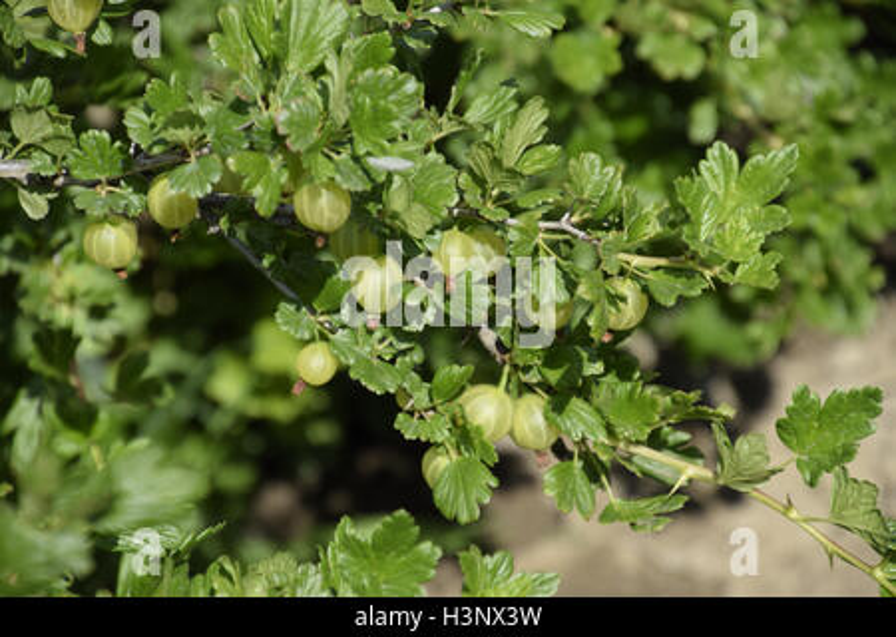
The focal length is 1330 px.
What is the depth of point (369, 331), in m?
0.395
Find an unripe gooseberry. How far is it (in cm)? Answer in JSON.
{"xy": [488, 411], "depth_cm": 39.7}
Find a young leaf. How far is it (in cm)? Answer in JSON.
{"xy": [381, 560], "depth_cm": 35.3}
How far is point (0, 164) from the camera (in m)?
0.378
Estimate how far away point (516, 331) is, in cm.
39.2
